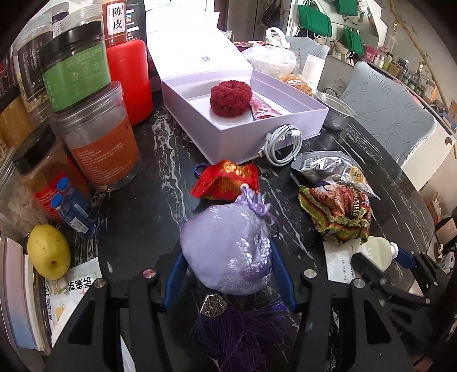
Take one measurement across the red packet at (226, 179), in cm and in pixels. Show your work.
Actual size ≈ 5.9 cm
Endpoints: (200, 178), (258, 182)
Size in the image = sqrt((258 - 200)^2 + (182 - 178)^2) = 58 px
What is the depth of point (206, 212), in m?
0.10
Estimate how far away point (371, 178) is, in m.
0.23
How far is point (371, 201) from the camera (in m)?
0.20
